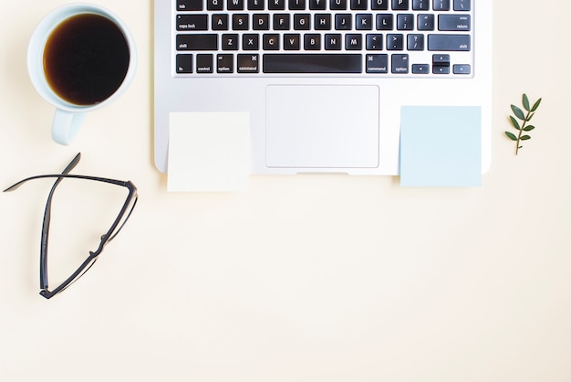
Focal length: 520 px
<question>For my lab report, what is the width of the blue sticky note at column 441, row 146 (centimeters)?</question>
<answer>7.6cm</answer>
<question>Is the breadth of the white sticky note at column 209, row 152 smaller than 10cm?</question>
<answer>yes</answer>
<question>Check the length of the shift key at column 450, row 43. Report lengths in centimeters.</question>
<answer>3.9cm</answer>
